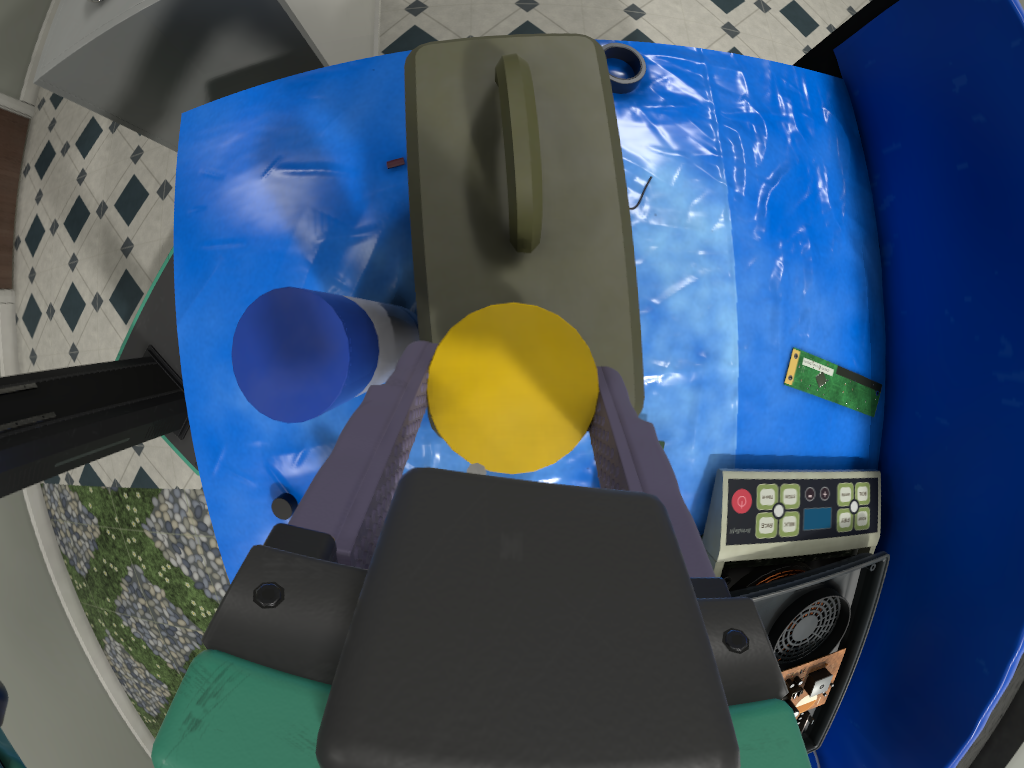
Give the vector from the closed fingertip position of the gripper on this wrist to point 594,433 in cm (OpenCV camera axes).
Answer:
(2.6, 1.9, -2.5)

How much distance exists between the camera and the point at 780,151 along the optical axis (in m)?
0.403

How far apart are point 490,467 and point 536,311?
0.173 ft

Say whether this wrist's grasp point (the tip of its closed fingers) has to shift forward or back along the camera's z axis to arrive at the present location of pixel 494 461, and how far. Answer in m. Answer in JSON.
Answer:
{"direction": "back", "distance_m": 0.020}

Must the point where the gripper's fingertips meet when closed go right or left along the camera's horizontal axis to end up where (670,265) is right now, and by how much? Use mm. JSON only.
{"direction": "right", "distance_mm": 154}

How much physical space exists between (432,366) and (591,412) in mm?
53

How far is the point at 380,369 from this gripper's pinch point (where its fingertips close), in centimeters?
12.3

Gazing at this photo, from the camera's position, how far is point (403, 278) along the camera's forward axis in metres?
0.412

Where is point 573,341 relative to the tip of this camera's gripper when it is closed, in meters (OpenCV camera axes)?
(0.019, -0.010, -0.024)

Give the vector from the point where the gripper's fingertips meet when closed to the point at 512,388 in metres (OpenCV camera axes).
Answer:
(0.000, 0.005, -0.023)

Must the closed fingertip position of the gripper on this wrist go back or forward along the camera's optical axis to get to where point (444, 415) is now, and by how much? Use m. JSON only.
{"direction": "back", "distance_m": 0.022}

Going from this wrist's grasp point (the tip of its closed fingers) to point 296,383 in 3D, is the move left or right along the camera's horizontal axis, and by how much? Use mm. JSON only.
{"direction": "left", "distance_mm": 101}

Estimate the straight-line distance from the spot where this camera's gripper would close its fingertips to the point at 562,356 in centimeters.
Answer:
2.9

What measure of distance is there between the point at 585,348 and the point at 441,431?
0.054m

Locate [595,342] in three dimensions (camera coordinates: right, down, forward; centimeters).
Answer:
(4.3, -2.2, 23.5)

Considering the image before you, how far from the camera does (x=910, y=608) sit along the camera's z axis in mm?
362

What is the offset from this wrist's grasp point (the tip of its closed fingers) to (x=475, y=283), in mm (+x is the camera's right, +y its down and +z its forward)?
(-19, -48, 61)

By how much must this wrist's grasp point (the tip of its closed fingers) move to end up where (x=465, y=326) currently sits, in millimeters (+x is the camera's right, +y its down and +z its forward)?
(-15, -15, -26)

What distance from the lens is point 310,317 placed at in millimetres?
195

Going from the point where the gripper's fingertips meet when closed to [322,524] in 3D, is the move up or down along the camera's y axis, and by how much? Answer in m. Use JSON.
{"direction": "down", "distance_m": 0.030}
